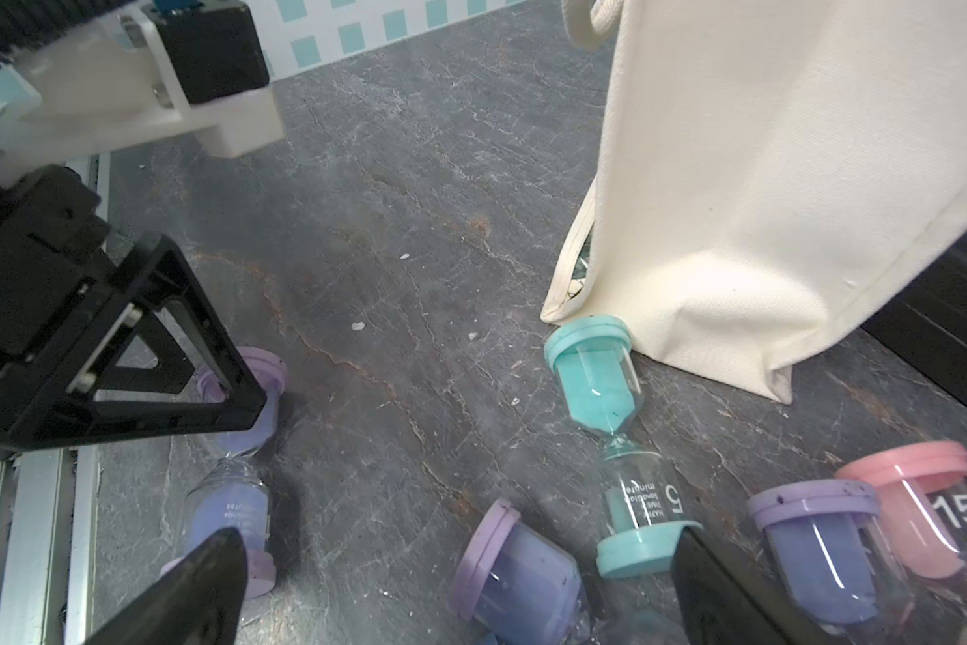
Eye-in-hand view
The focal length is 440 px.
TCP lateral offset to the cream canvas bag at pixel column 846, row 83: 122 mm right
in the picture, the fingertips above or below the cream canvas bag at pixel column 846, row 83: below
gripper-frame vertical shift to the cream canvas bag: 87 mm up
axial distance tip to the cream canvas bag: 93 mm
